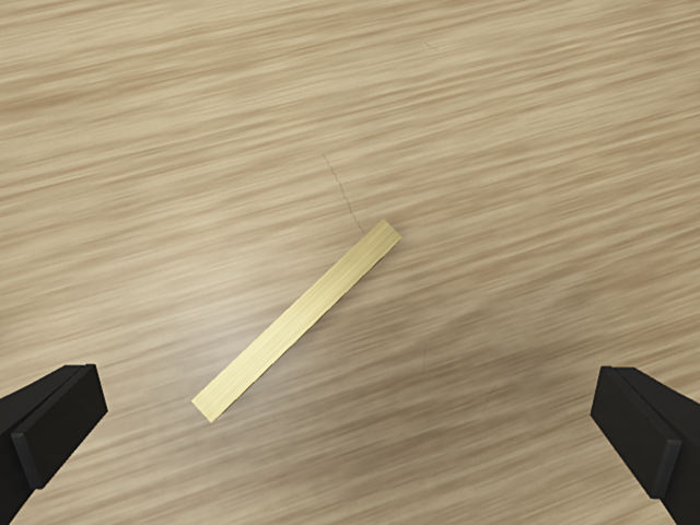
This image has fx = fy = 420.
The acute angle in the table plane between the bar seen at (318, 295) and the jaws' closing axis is 44°.
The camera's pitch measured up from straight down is 10°.
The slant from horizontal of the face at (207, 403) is 0°.
